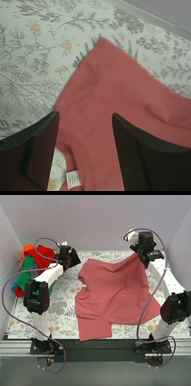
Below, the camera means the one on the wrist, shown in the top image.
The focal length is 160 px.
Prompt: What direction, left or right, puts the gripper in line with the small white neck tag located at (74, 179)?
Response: The small white neck tag located at (74, 179)? left.

